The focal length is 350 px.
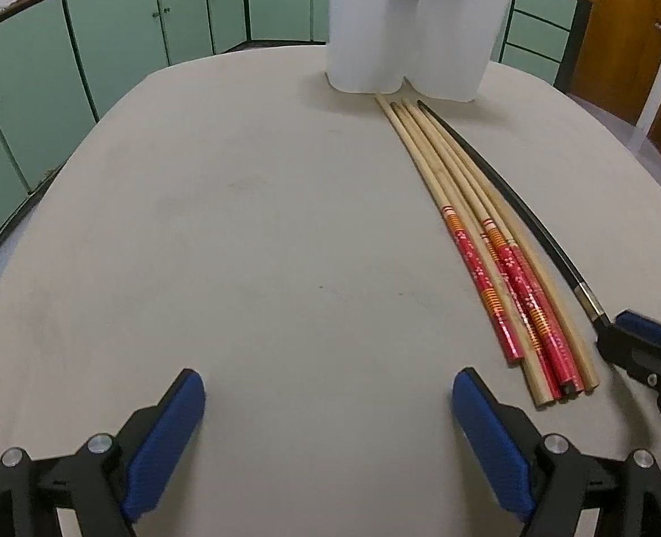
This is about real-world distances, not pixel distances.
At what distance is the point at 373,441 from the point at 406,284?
0.222 ft

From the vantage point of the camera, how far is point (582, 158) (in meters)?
0.236

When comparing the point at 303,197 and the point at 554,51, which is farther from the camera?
the point at 554,51

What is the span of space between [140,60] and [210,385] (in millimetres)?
1718

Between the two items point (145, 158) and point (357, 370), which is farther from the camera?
point (145, 158)

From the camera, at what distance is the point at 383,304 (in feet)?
0.456

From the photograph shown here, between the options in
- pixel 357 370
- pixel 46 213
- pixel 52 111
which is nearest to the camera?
pixel 357 370

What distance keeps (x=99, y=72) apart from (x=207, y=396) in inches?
62.24

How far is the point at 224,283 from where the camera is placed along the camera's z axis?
0.144 meters

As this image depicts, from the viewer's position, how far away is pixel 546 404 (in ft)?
0.361

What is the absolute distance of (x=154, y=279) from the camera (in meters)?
0.145

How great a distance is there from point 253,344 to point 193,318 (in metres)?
0.029

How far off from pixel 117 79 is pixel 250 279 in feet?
5.256

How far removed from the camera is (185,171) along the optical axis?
197mm

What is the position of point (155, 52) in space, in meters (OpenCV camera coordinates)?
(-0.839, -1.054, 1.284)

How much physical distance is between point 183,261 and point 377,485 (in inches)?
4.90

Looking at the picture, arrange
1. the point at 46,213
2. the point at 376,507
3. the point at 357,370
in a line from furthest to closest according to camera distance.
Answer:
the point at 46,213, the point at 357,370, the point at 376,507

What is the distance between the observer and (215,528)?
0.083 m

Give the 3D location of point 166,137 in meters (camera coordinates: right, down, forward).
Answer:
(-0.123, -0.099, 0.227)

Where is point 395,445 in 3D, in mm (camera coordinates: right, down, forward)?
(22, 59, 104)

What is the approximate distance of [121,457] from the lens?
2.50 inches

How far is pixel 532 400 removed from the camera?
11.1cm
